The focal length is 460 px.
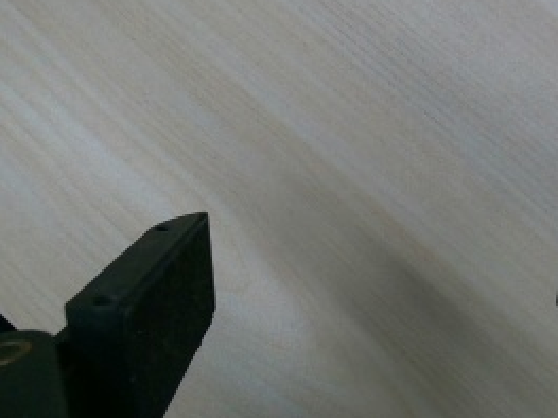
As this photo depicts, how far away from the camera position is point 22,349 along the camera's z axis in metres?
0.07

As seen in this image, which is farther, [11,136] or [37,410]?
[11,136]

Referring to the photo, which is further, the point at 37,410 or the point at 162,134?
the point at 162,134

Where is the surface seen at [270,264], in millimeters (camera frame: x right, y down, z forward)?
(-2, 18, 150)

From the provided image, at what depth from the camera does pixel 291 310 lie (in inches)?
5.87

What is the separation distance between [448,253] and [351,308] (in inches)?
1.40

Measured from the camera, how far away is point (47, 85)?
0.536 feet

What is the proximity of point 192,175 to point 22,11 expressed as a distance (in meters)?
0.08

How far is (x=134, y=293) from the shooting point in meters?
0.07

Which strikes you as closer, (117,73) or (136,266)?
(136,266)

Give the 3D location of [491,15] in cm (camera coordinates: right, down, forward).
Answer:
(6.6, -6.1, 13.6)

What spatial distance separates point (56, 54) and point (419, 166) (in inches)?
4.90

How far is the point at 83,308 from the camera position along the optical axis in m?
0.07

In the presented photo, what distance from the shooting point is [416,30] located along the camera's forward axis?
0.462ft

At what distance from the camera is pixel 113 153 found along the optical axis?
15.9 centimetres

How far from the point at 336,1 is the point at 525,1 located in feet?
0.19

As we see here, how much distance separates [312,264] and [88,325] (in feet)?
0.29

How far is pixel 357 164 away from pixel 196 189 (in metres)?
0.05

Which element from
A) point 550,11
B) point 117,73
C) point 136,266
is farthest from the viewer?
point 117,73

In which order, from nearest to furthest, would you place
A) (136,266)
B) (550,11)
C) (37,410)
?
(37,410)
(136,266)
(550,11)

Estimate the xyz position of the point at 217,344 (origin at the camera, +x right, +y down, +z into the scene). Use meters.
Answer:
(-0.019, 0.044, 0.153)

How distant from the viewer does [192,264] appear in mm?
92

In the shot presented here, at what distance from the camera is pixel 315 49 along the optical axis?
14.7cm
